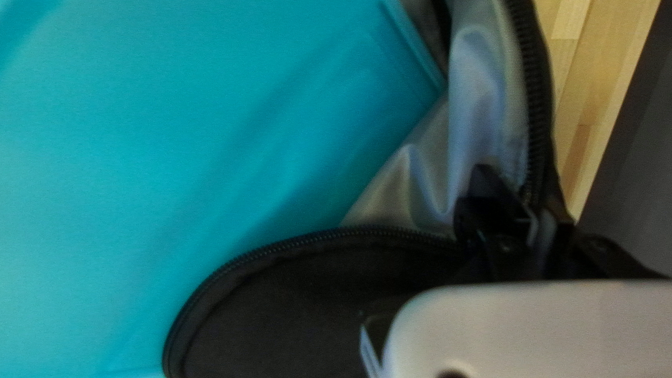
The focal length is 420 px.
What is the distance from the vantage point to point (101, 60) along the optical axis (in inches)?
5.25

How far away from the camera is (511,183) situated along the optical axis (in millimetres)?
140

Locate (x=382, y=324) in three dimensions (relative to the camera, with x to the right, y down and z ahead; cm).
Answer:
(1.1, 3.2, 9.8)

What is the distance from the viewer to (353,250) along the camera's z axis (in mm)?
165

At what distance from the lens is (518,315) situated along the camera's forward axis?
74 mm

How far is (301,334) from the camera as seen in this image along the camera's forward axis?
0.170 metres

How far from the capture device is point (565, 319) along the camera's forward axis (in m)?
0.073

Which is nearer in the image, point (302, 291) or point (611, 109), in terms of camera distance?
point (302, 291)

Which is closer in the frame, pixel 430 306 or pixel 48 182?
pixel 430 306

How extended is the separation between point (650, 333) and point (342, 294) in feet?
0.355

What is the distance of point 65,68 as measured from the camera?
0.131 m

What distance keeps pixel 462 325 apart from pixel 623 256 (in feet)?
0.220

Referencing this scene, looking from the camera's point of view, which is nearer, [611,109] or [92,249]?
[92,249]

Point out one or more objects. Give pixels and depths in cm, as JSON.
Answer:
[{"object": "broad turquoise lunch box", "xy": [163, 142], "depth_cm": 15.7}, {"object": "black backpack", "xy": [544, 118], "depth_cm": 13.4}]

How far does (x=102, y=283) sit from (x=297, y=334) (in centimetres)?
8.8

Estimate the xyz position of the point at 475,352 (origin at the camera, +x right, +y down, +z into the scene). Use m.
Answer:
(0.023, 0.027, 0.068)

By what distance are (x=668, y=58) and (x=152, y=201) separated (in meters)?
0.585

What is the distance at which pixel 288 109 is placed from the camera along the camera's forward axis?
172mm
